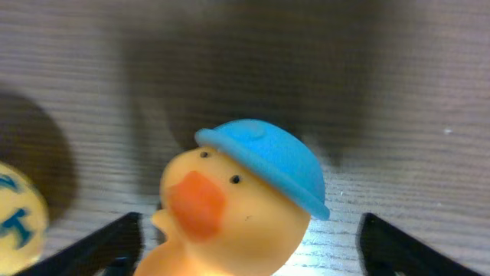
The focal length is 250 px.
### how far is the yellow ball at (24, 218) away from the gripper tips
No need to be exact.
8 cm

